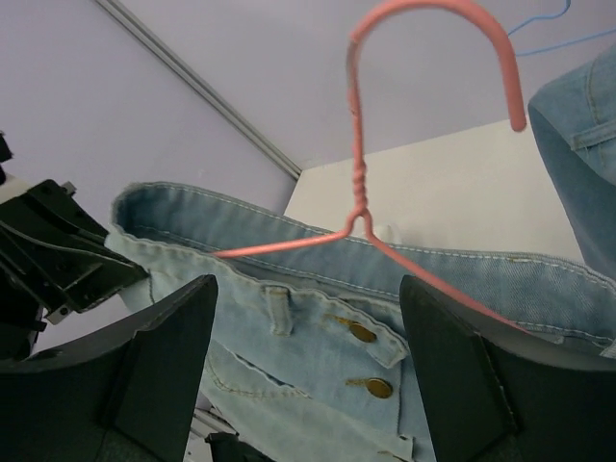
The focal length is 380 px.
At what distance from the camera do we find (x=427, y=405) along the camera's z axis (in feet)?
0.386

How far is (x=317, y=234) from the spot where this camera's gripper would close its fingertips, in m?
0.095

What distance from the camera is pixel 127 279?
26.4cm

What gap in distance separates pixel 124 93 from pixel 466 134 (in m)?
0.775

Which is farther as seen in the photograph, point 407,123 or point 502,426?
point 407,123

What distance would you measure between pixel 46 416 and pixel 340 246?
7.29 inches

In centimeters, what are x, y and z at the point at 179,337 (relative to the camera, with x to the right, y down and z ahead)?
(-3.8, 2.9, 10.7)

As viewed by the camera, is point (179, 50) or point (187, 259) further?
point (179, 50)

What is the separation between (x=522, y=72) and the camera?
0.671m

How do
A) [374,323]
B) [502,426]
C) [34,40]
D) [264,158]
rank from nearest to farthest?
1. [502,426]
2. [374,323]
3. [34,40]
4. [264,158]

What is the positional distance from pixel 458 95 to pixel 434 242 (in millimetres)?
303

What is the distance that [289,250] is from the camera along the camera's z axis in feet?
0.781

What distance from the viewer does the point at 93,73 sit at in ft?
2.653

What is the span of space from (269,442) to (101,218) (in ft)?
2.228

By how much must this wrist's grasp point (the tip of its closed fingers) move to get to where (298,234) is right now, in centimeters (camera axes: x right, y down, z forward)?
(-0.7, -2.0, 9.7)

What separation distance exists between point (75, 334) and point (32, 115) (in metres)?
0.445

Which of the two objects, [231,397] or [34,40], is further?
[34,40]

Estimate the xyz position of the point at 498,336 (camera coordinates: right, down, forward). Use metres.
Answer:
(0.042, 0.023, 0.085)

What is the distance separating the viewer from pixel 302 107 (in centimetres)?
94.1

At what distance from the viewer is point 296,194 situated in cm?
115.1

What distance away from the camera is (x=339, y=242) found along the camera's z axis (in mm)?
231

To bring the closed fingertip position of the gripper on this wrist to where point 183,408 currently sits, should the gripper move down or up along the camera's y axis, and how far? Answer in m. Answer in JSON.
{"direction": "down", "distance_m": 0.032}

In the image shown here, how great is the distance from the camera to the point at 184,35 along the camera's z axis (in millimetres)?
852

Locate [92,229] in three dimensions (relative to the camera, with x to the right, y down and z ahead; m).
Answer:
(-0.166, -0.004, 0.283)

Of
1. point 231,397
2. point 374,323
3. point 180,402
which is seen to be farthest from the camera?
point 231,397

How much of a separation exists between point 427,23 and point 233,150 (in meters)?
0.605

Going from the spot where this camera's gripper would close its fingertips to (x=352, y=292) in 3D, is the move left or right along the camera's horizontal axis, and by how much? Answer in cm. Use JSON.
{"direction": "right", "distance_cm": 2.6}
